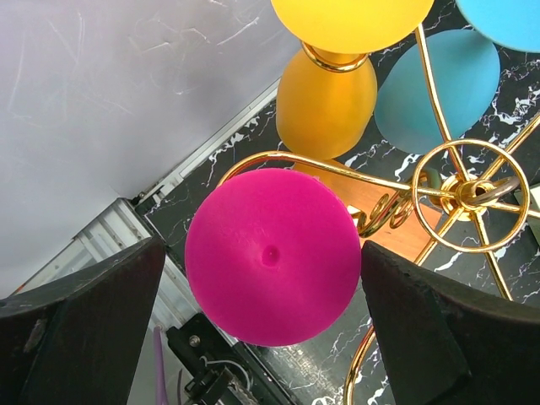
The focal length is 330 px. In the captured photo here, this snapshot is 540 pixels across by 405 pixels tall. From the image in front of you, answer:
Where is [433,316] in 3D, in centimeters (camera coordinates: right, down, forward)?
(4.3, 2.9, 8.4)

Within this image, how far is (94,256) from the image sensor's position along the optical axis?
50.2 centimetres

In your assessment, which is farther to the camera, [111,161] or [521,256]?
[521,256]

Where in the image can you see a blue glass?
(439, 89)

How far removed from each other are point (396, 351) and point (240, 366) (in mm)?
398

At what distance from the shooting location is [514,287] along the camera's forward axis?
0.45m

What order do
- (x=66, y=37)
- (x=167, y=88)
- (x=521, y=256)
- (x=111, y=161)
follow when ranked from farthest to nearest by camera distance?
1. (x=521, y=256)
2. (x=111, y=161)
3. (x=167, y=88)
4. (x=66, y=37)

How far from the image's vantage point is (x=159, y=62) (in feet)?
1.04

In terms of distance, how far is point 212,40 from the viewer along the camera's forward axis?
0.34 m

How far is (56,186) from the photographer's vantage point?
367mm

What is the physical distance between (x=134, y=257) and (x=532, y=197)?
51.1cm

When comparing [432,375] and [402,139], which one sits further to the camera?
[402,139]

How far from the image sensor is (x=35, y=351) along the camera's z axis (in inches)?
2.67

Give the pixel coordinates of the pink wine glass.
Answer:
[272, 256]

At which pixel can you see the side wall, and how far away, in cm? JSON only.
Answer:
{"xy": [101, 101], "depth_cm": 30.8}

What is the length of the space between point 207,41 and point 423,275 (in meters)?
0.33

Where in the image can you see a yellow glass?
[325,101]

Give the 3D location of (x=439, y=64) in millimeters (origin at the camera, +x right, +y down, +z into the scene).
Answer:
(117, -93, 218)

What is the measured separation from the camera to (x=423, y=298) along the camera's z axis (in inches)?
3.50

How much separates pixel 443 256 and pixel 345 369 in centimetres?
20.8

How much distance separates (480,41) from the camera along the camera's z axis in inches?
7.85
